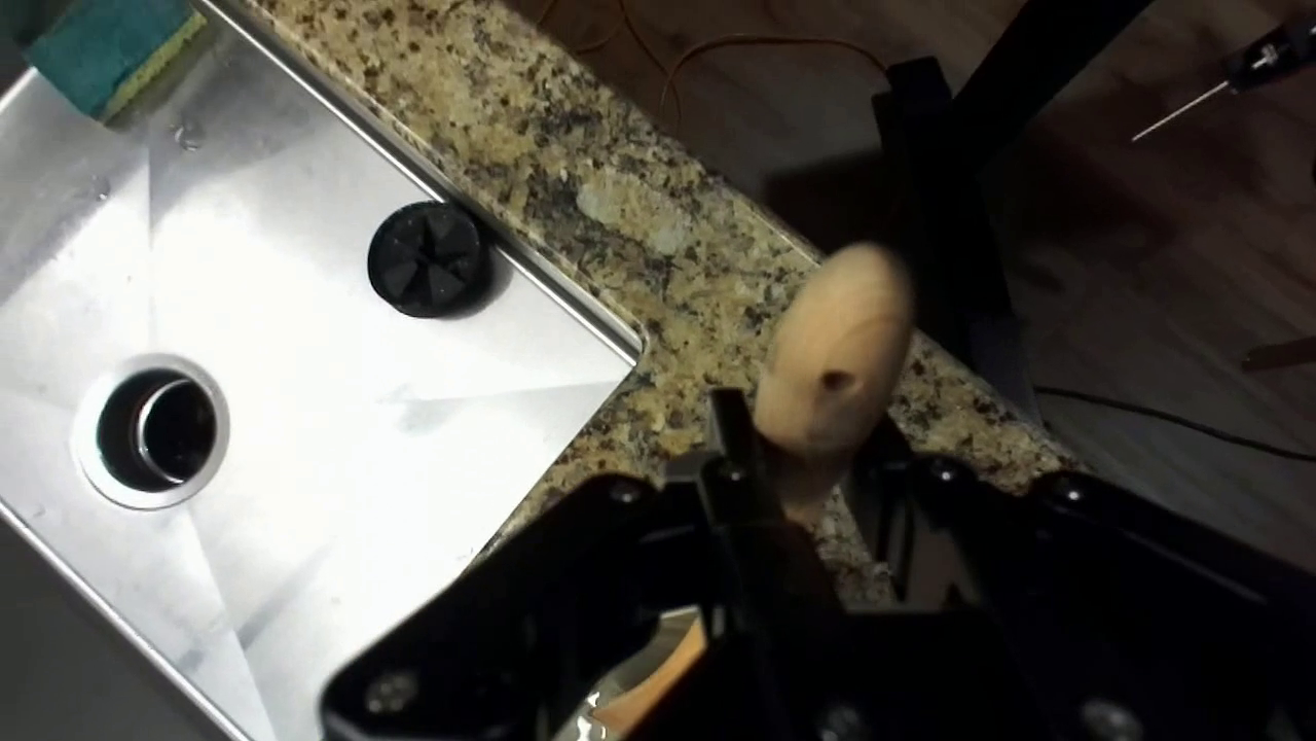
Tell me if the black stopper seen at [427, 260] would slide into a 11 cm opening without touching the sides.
yep

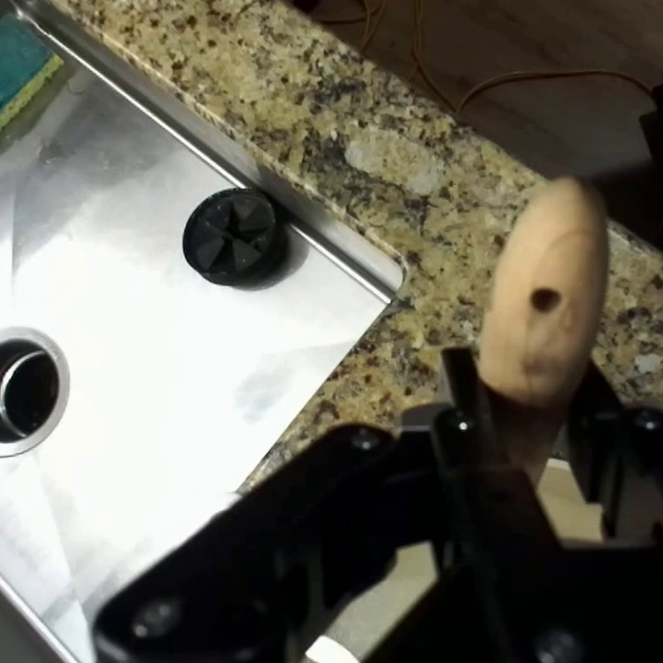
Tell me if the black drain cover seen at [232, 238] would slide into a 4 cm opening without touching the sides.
nope

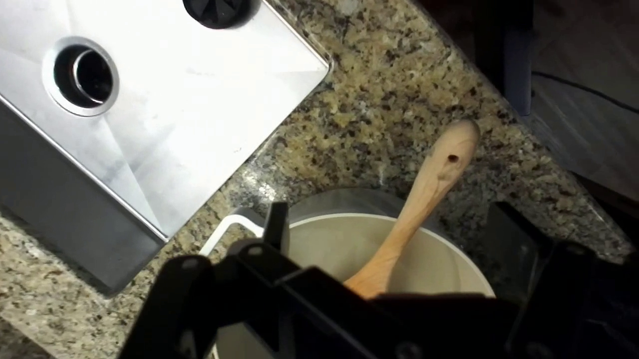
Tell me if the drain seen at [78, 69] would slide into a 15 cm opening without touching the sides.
yep

